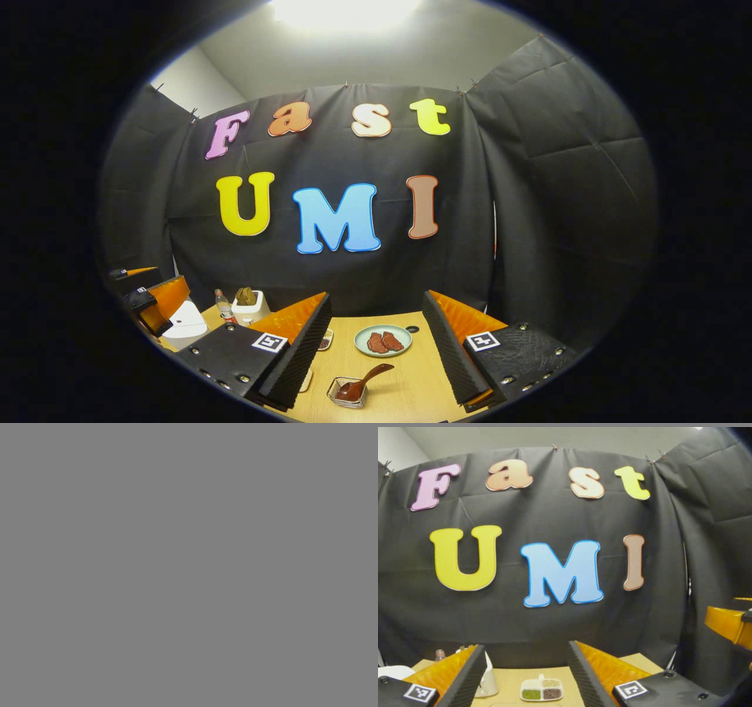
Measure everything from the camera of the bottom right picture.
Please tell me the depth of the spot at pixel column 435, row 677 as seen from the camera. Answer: 2.8 in
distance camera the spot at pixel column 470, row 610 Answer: 28.0 in
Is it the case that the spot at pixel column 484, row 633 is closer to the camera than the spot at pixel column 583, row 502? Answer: yes
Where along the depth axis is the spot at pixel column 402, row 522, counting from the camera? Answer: 25.1 in
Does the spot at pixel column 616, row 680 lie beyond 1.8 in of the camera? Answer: yes
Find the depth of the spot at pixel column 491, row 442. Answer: 62.9 in
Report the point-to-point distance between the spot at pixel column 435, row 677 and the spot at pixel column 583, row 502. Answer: 36.6 in
